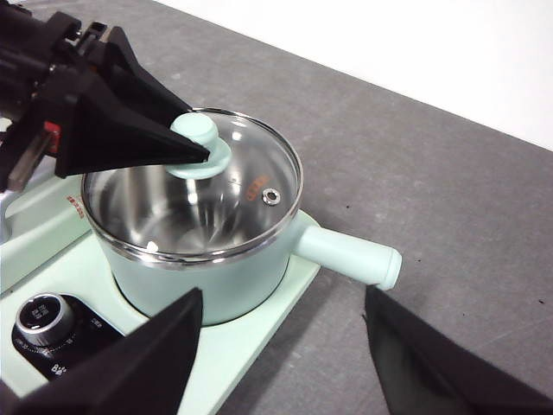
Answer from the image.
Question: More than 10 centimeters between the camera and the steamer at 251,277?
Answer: Yep.

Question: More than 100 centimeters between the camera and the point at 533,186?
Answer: Nope.

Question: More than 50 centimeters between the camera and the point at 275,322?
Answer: Nope.

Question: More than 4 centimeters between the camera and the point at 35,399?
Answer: Yep.

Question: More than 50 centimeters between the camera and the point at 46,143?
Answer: Nope.

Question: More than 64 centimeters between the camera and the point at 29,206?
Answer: Nope.

